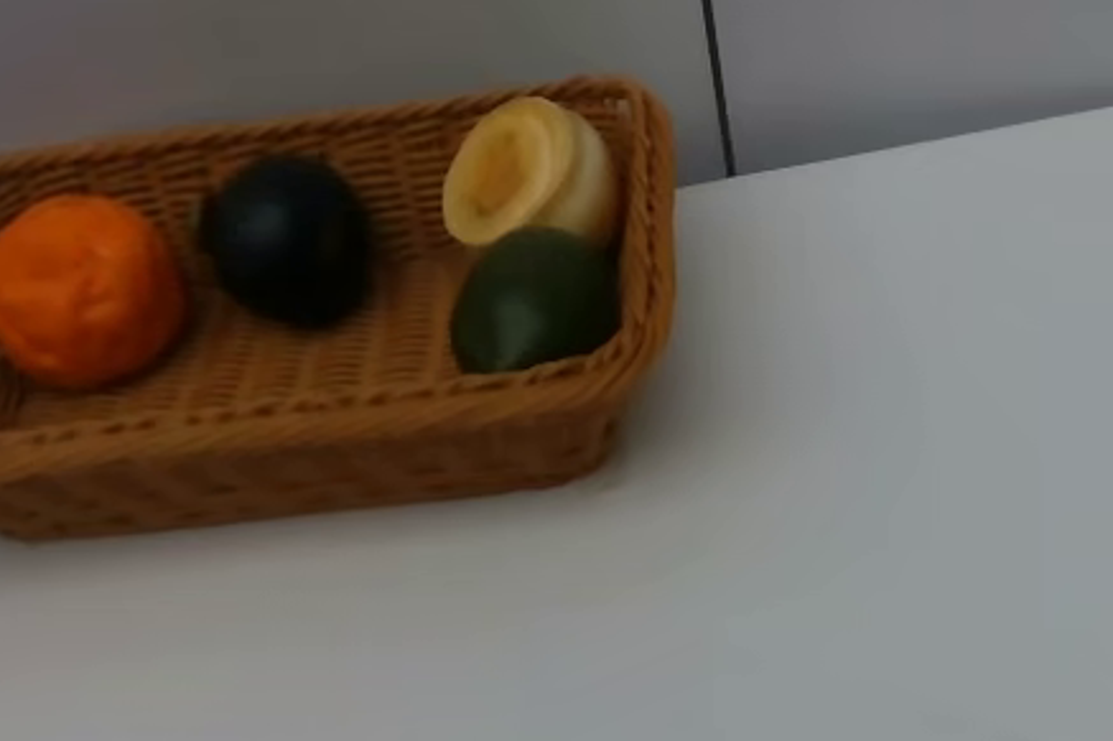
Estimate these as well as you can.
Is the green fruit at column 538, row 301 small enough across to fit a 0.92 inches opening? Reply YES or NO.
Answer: NO
